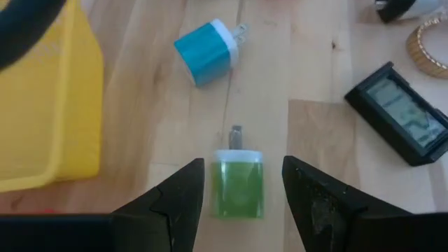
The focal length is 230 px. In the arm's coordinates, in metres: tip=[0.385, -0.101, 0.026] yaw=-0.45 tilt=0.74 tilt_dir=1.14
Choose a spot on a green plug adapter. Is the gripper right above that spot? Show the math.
Green plug adapter: pixel (238, 183)
Going straight down, the gripper lands at: (245, 169)
Offset right in the picture ≈ -0.004 m
Offset up in the picture ≈ -0.006 m
Picture right, in the arm's axes = (cos(yaw), sin(yaw)) = (cos(-0.45), sin(-0.45)) = (0.900, -0.435)
Picture up, in the arm's axes = (-sin(yaw), cos(yaw)) = (0.435, 0.900)
Move = offset right × picture right + offset up × picture up = -0.004 × (0.900, -0.435) + (-0.006) × (0.435, 0.900) = (-0.006, -0.004) m
Goal = tip + move = (0.385, -0.101) + (-0.006, -0.004) = (0.379, -0.105) m
Length of the move = √((-0.006)² + (-0.004)²) = 0.007 m
Lined up (within 0.02 m)? 0.007 < 0.02, so yes
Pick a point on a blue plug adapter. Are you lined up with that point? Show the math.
Blue plug adapter: pixel (207, 51)
Going straight down, the gripper lands at: (245, 169)
Offset right in the picture ≈ -0.021 m
Offset up in the picture ≈ 0.073 m
Picture right, in the arm's axes = (cos(yaw), sin(yaw)) = (cos(-0.45), sin(-0.45)) = (0.900, -0.435)
Picture up, in the arm's axes = (-sin(yaw), cos(yaw)) = (0.435, 0.900)
Move = offset right × picture right + offset up × picture up = -0.021 × (0.900, -0.435) + 0.073 × (0.435, 0.900) = (0.013, 0.075) m
Goal = tip + move = (0.385, -0.101) + (0.013, 0.075) = (0.398, -0.026) m
Length of the move = √(0.013² + 0.075²) = 0.076 m
Lined up (within 0.02 m)? 0.076 ≥ 0.02, so no
